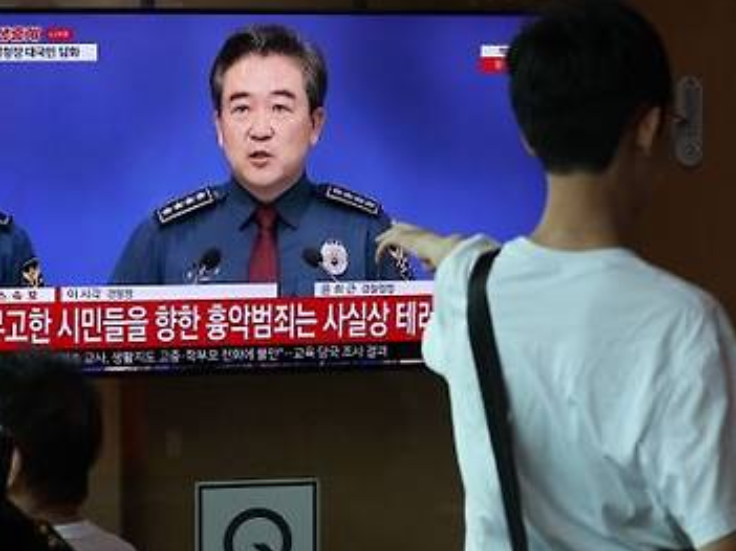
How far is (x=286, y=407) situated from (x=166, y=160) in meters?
0.72

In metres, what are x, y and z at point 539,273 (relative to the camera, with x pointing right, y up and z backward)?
(0.17, 0.00, -2.05)

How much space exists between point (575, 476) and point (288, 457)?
8.55 feet

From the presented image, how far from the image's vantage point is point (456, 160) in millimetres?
4233

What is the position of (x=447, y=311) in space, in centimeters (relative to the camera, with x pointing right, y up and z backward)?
(8, -4, -214)

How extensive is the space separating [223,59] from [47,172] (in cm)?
42

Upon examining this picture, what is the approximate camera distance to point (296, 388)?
15.1 feet

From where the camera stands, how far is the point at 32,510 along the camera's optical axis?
2906 millimetres

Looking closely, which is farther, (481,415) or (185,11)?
(185,11)

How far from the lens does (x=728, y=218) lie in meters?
4.61

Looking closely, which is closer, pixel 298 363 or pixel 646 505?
pixel 646 505

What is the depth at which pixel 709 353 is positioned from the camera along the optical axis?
1963 mm

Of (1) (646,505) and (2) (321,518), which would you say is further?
(2) (321,518)

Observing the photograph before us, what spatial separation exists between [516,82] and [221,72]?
7.01 ft

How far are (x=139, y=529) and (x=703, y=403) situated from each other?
2.83 metres

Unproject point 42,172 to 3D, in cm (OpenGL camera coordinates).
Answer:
(-65, 21, -413)

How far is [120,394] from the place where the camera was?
4572 millimetres

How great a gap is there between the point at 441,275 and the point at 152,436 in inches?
98.5

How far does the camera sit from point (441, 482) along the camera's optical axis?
4719 millimetres

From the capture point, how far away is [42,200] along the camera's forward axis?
4.13m

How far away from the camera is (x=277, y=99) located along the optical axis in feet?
13.7
